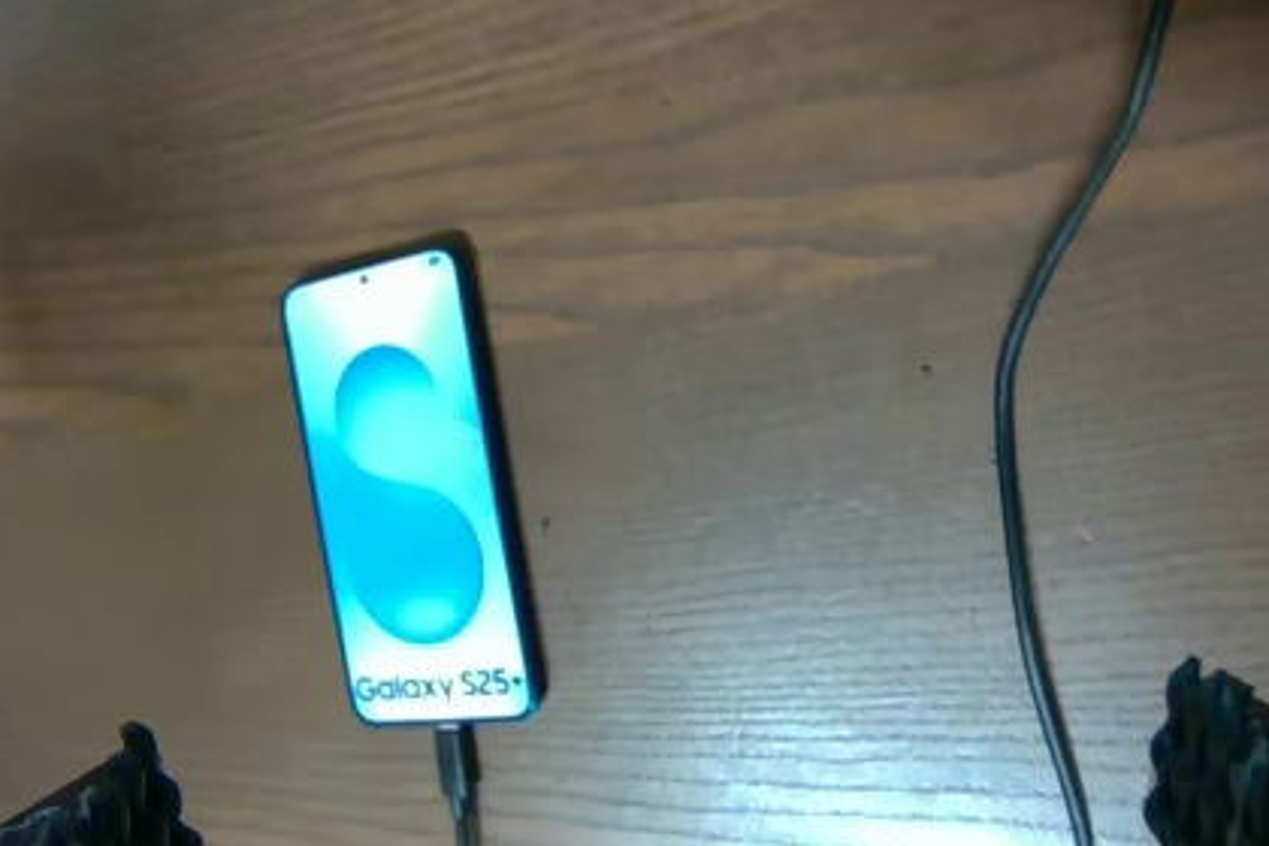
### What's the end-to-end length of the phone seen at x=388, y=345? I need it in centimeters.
15.8

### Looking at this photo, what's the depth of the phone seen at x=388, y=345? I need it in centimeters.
32.7

